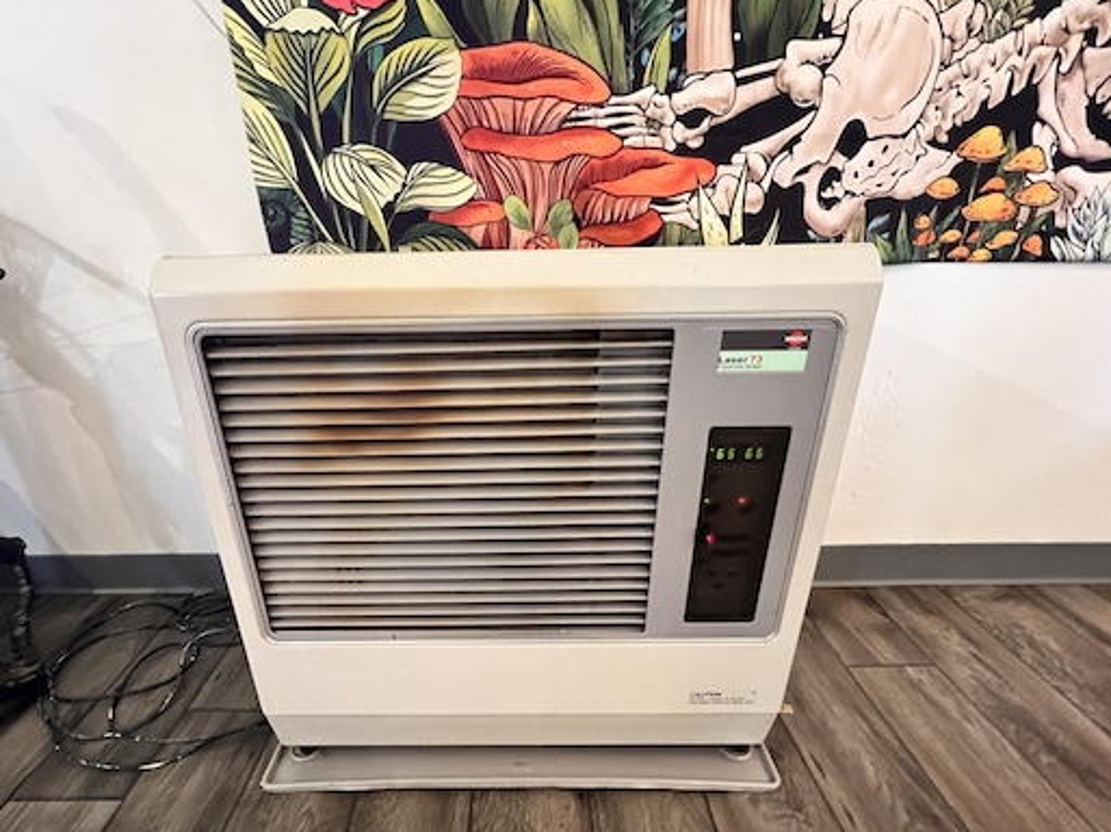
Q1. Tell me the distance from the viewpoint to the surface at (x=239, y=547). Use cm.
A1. About 98.8 cm from the camera.

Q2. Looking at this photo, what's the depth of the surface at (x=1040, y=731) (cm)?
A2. Roughly 122.9 cm from the viewpoint.

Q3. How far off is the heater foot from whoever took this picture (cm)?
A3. 114.5 cm.

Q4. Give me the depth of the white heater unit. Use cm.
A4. It's 96.1 cm away.

